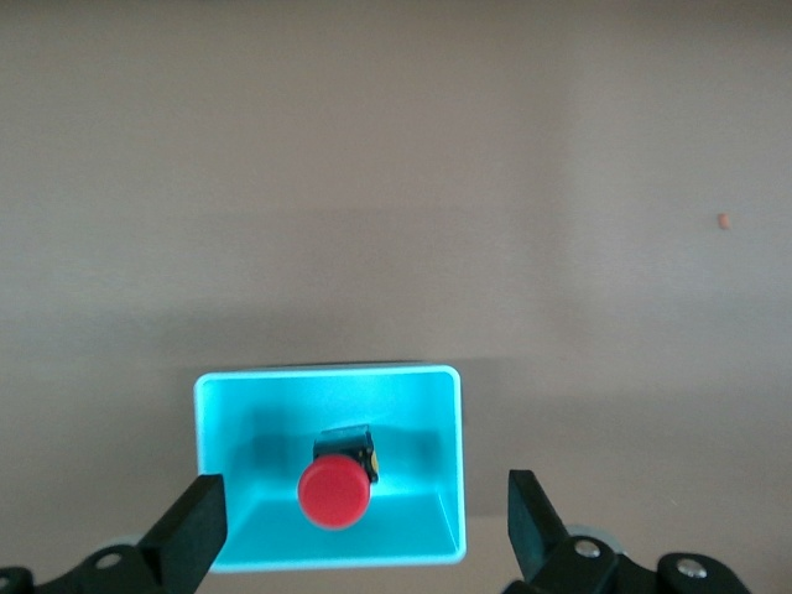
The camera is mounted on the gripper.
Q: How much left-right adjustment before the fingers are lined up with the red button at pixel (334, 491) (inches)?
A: Left by 1 in.
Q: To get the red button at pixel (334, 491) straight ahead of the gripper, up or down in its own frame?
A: Down.
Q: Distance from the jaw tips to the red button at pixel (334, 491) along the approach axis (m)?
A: About 0.08 m.
